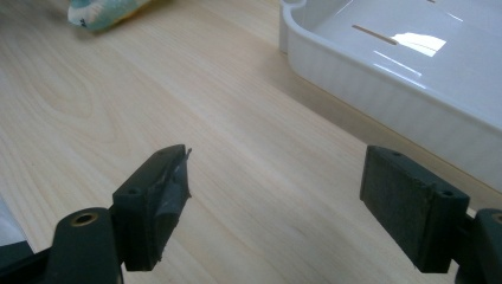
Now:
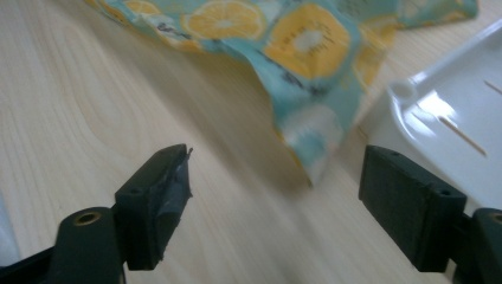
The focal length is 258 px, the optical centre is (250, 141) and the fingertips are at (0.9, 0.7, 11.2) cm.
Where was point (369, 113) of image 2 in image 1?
[280, 32]
